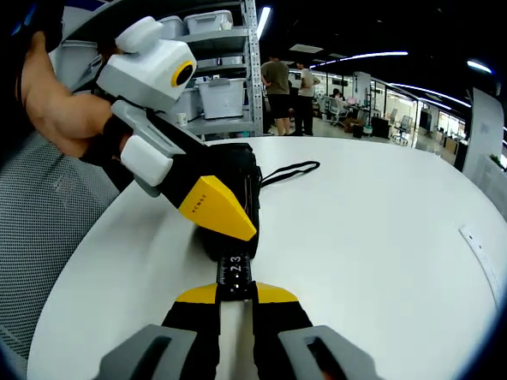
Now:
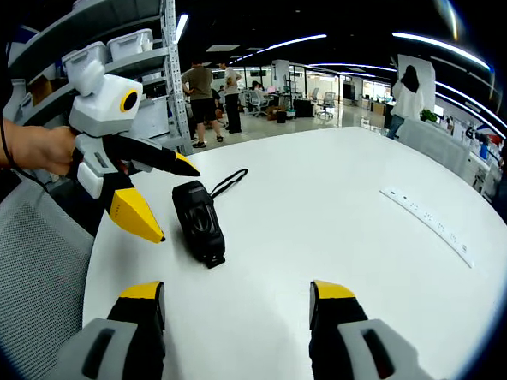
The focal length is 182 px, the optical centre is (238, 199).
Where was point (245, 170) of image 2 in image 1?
[316, 163]
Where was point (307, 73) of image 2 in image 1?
[387, 91]
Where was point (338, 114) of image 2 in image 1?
[412, 142]
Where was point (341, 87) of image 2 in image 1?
[418, 114]
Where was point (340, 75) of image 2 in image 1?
[418, 101]
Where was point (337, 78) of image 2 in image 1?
[416, 103]
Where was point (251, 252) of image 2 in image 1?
[294, 266]
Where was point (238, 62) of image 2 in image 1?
[321, 67]
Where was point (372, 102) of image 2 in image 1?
[446, 137]
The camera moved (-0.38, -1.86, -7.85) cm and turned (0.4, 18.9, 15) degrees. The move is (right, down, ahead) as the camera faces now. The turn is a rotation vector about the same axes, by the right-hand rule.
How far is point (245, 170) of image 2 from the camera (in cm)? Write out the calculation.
Match in image 1: (316, 163)
Lens distortion: too large to triangulate
Depth ≈ 41.0 cm
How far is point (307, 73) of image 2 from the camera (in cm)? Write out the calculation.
Match in image 1: (387, 91)
Lens distortion: too large to triangulate
Depth ≈ 487.6 cm
